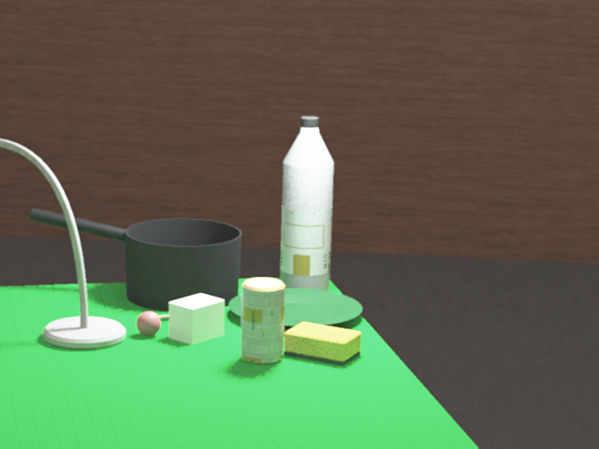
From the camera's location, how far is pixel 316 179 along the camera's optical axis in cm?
287.0

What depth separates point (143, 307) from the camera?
2.831 metres

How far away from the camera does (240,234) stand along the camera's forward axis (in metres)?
2.874

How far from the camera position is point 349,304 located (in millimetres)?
2836

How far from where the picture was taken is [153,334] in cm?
266.7

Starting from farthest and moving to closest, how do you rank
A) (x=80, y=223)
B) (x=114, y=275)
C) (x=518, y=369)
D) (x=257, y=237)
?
(x=257, y=237) → (x=114, y=275) → (x=518, y=369) → (x=80, y=223)

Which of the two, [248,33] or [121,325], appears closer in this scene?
[121,325]

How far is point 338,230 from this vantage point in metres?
6.058

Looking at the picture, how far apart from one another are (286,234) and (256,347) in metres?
0.403

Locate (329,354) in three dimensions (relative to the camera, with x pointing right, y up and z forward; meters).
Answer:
(0.047, -0.200, 2.566)

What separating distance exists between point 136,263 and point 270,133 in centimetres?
319.6

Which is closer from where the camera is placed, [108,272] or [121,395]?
[121,395]

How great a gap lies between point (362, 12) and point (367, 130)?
16.54 inches

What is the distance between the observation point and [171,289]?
280.1cm

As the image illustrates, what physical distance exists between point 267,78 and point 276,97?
78 mm

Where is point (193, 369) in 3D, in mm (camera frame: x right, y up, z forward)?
(-160, -218, 2526)

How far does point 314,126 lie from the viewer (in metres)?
2.878
